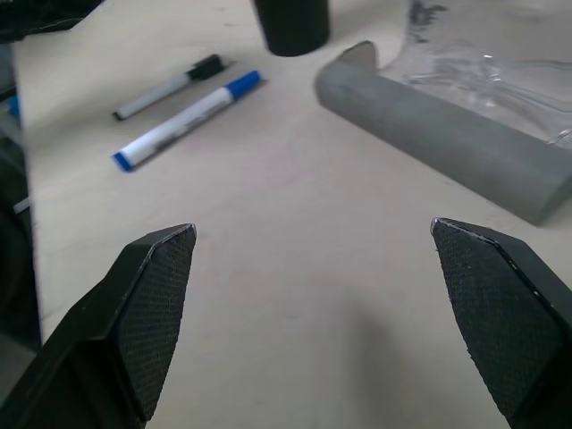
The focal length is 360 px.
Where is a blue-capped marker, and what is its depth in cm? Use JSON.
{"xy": [139, 149], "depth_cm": 25.2}
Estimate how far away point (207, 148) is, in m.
0.25
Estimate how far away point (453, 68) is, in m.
0.24
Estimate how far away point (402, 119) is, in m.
0.20
